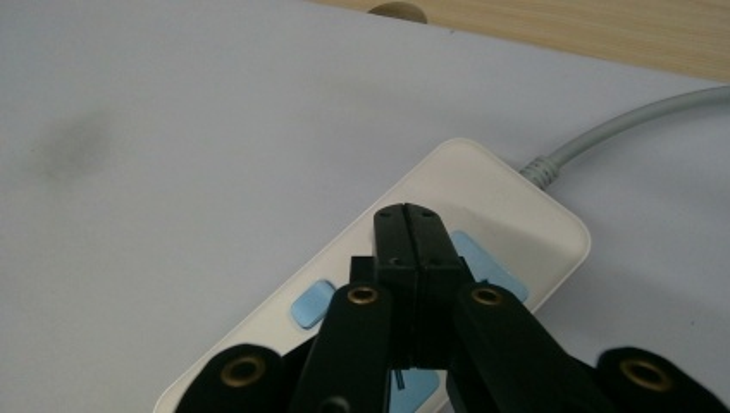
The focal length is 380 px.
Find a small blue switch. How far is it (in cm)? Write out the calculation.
Position in the image: (310, 305)
Endpoints: (296, 322), (333, 285)
Apparent span = sqrt((333 - 296)^2 + (322 - 285)^2) = 52 px
Physical span ≈ 1.9 cm
Distance from the camera = focal length * physical span / apparent span = 380 * 1.9 / 52 = 13.9 cm
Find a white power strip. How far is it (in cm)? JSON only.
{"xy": [489, 205], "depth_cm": 14.4}
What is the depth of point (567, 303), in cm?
15.0
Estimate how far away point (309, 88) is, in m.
0.223
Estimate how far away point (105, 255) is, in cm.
20.4
